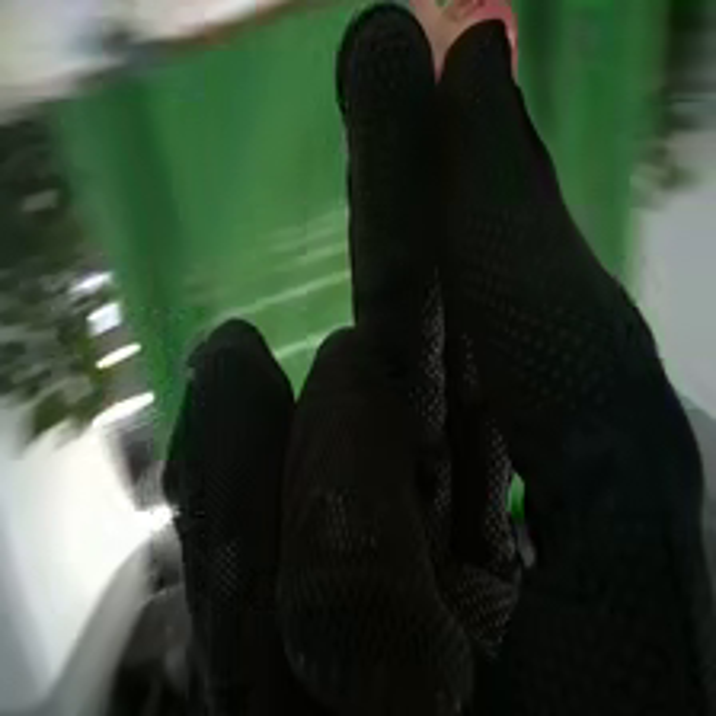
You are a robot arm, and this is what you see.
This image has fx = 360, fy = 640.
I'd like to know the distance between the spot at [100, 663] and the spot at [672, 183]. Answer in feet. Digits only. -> 14.7
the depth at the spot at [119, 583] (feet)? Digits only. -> 10.1
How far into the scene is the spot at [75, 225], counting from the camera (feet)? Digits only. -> 7.8
